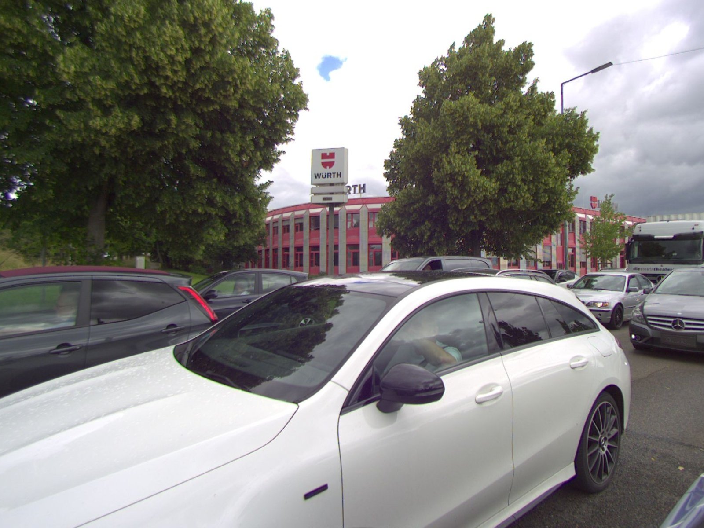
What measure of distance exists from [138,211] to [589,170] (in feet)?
56.5

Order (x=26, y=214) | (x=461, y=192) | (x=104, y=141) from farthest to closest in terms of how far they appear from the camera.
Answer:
(x=461, y=192) > (x=26, y=214) > (x=104, y=141)

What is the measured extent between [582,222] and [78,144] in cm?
5385

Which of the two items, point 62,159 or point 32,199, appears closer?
point 62,159

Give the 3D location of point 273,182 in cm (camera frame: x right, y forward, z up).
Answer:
(-225, 1260, 226)

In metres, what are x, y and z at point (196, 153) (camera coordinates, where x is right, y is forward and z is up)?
(-3.75, 10.66, 2.57)

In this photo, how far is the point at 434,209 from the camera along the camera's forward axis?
17744 mm

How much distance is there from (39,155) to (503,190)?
14.4m

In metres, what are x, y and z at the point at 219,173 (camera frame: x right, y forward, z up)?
(-3.33, 11.10, 2.20)

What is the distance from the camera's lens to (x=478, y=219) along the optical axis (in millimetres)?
17037

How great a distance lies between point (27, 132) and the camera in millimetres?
9978

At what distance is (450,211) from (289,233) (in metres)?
29.7

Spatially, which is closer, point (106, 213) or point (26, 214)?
point (26, 214)

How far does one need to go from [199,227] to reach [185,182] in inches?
72.8

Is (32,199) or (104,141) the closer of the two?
(104,141)

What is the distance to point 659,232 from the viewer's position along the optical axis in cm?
1575

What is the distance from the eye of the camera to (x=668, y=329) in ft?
23.4

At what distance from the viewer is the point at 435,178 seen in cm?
1622

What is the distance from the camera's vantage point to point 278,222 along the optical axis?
151ft

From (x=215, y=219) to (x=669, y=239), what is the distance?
17120 millimetres

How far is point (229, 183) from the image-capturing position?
12.0m

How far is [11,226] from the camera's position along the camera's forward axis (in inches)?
450

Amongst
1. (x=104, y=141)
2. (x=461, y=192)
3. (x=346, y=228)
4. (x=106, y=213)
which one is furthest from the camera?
(x=346, y=228)
